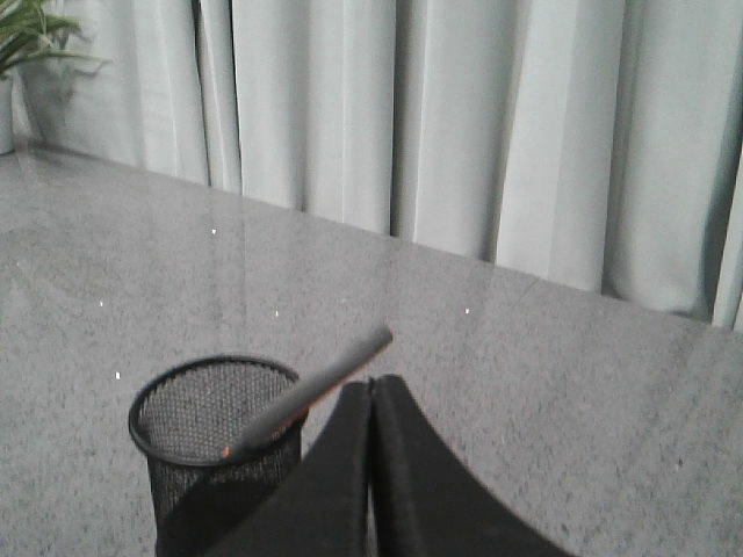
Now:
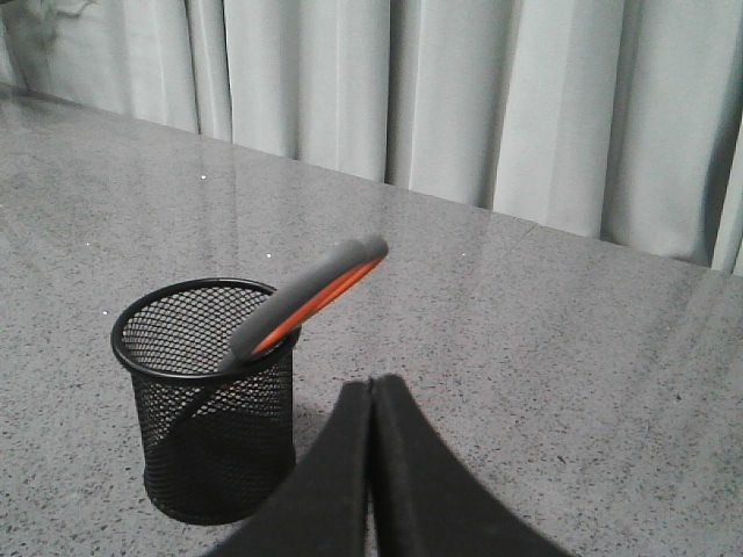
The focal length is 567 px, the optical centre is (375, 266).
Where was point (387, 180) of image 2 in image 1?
[392, 231]
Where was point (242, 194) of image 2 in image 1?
[250, 249]
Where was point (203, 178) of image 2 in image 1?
[213, 232]
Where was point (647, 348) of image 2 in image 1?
[649, 410]
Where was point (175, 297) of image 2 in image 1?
[188, 375]
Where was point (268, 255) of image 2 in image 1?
[276, 313]
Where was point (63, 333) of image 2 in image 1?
[77, 398]
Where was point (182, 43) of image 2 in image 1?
[195, 101]
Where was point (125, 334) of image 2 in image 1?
[141, 416]
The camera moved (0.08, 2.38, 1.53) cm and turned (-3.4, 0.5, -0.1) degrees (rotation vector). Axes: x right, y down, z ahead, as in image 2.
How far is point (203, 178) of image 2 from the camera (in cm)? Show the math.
Match in image 1: (213, 232)
Lens distortion: small
With the camera's turn undone = (213, 232) rotated by (3.4, -0.5, 0.1) degrees = (207, 198)
Shift in y = 198 - 178 = 20 px
Pixels from centre = 198 - 266 = -68 px
Depth = (focal length × move down - pixels from centre × move ahead) / shift = (567 × 2.38 - (-68) × 1.53) / 20 = (1349.46 - (-104.04)) / 20 = 1453.5 / 20 = 72.7 cm
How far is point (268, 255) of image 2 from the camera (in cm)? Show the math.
Match in image 1: (276, 313)
Lens distortion: small
With the camera's turn undone = (276, 313) rotated by (3.4, -0.5, 0.1) degrees = (271, 279)
Shift in y = 279 - 255 = 24 px
Pixels from centre = 279 - 266 = 13 px
Depth = (focal length × move down - pixels from centre × move ahead) / shift = (567 × 2.38 - 13 × 1.53) / 24 = (1349.46 - 19.89) / 24 = 1329.57 / 24 = 55.4 cm
